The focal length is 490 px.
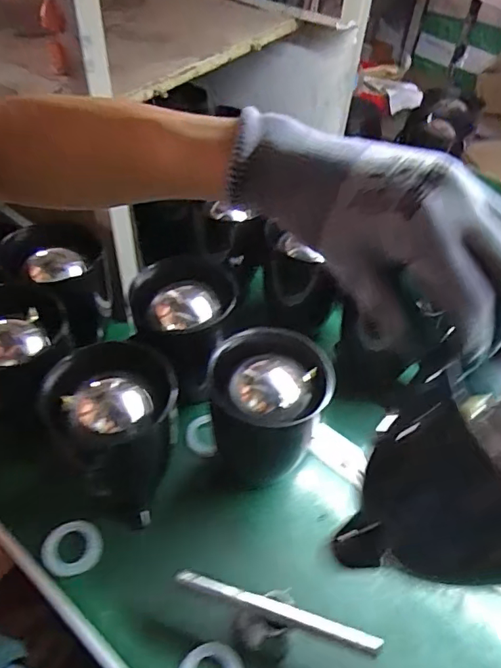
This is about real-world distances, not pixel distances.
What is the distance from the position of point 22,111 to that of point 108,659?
499 mm

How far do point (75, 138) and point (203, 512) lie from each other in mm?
467

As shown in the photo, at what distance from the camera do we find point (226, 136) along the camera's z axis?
0.859ft

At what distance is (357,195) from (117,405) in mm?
375

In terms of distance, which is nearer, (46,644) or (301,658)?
(301,658)

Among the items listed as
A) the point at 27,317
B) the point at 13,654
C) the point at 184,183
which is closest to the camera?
the point at 184,183

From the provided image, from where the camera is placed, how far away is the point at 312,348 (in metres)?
0.539

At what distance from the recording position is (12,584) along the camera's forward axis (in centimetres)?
59.0

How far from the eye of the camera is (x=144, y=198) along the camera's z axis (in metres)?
0.314

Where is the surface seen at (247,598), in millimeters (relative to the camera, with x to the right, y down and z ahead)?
(-3, 260, 485)

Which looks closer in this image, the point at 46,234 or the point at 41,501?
the point at 41,501

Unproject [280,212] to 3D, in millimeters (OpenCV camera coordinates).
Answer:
(17, -69, 281)

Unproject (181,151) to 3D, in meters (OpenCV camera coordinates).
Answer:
(-0.038, -0.100, 0.270)

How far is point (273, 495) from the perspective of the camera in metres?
0.613

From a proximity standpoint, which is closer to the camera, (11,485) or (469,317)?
(469,317)

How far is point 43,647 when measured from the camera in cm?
57.0

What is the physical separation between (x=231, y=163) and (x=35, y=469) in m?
0.486

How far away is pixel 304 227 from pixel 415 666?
48.6cm

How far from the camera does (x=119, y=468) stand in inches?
22.19

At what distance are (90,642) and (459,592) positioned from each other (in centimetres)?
40.4

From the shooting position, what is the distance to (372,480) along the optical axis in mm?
351

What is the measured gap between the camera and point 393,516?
343 mm

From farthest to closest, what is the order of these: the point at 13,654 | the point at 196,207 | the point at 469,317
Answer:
the point at 196,207, the point at 13,654, the point at 469,317
